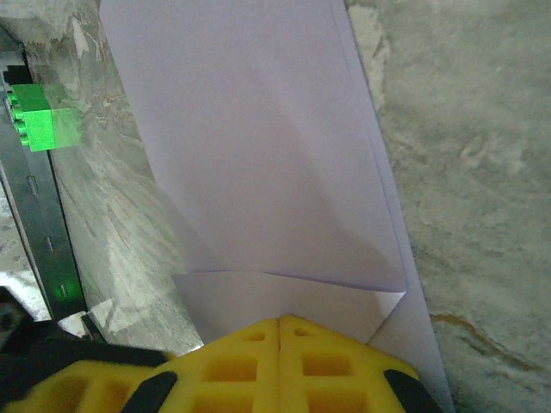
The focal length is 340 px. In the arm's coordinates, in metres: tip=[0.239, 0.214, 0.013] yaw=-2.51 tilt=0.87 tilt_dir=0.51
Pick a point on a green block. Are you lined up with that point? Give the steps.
Green block: pixel (29, 107)
Going straight down, the gripper lands at: (287, 329)
Error right in the picture ~ -0.286 m
Error up in the picture ~ 0.054 m
Picture right, in the arm's axes = (cos(yaw), sin(yaw)) = (cos(-2.51), sin(-2.51)) = (-0.807, -0.590)
Picture up, in the arm's axes = (-sin(yaw), cos(yaw)) = (0.590, -0.807)
Move = error right * picture right + error up * picture up = -0.286 * (-0.807, -0.590) + 0.054 * (0.590, -0.807) = (0.263, 0.125) m
Goal = tip + move = (0.239, 0.214) + (0.263, 0.125) = (0.502, 0.339) m
Distance to move = sqrt(0.263**2 + 0.125**2) = 0.291 m
Lined up (within 0.02 m)? 0.291 >= 0.02, so no
